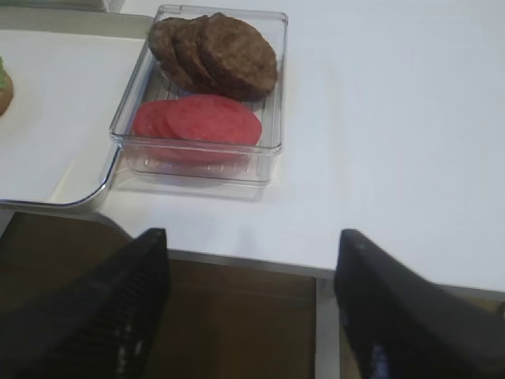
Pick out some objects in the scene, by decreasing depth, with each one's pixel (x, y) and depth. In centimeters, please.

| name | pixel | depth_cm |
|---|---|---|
| white metal tray | [70, 72] | 40.1 |
| brown burger patty | [237, 57] | 35.8 |
| burger | [6, 85] | 35.4 |
| brown burger patty | [185, 39] | 34.6 |
| brown burger patty | [162, 33] | 34.3 |
| red tomato slice | [207, 118] | 33.1 |
| red tomato slice | [143, 125] | 32.3 |
| red tomato slice | [161, 125] | 31.5 |
| clear plastic container | [252, 165] | 31.5 |

